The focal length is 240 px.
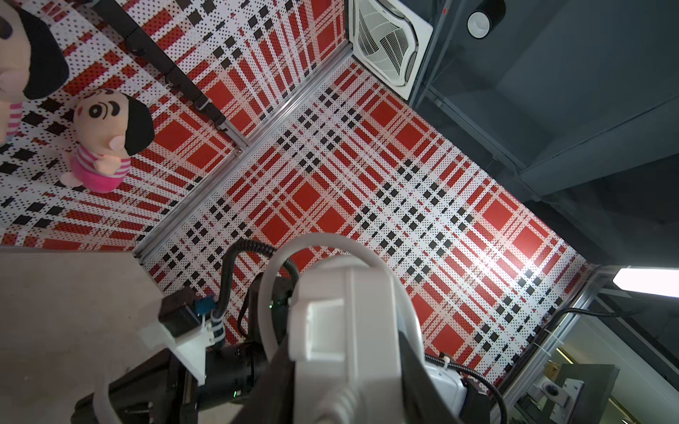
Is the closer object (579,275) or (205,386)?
(205,386)

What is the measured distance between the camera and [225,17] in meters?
0.491

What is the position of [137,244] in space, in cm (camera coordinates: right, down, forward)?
(-64.2, 10.2, 74.1)

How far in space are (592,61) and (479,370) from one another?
8.761ft

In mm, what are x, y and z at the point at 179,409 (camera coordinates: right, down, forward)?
(-169, 194, 246)

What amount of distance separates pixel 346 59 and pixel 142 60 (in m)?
0.613

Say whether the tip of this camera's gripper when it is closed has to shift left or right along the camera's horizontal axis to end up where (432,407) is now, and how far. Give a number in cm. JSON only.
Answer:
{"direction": "right", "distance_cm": 2.2}

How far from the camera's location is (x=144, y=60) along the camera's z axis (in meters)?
0.444

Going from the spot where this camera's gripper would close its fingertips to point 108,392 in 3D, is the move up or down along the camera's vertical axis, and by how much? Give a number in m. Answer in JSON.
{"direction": "down", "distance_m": 0.121}

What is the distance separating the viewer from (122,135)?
0.394m

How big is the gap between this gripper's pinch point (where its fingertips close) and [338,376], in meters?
0.028

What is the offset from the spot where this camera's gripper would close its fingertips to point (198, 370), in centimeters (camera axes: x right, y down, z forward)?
(-15.0, 10.6, 15.2)

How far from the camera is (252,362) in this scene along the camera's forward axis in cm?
28.3

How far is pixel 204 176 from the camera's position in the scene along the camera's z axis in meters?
0.771

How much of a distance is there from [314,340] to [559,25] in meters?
3.040

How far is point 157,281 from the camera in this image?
2.502 feet

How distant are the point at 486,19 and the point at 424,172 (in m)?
1.379

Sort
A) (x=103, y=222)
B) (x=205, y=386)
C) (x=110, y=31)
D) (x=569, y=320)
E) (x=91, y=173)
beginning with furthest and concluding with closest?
(x=569, y=320) → (x=103, y=222) → (x=91, y=173) → (x=110, y=31) → (x=205, y=386)

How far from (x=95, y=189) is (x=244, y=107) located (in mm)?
395

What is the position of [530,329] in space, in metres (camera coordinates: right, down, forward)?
(0.537, 0.321, 0.682)

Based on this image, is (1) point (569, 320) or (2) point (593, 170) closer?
(1) point (569, 320)

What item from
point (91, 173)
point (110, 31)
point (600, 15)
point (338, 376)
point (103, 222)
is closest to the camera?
point (338, 376)

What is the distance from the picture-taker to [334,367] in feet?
0.226

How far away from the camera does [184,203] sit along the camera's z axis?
77.3 cm

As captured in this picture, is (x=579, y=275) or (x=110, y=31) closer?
(x=110, y=31)

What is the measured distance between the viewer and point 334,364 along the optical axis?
0.069 m

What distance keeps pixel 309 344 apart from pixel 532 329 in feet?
2.859
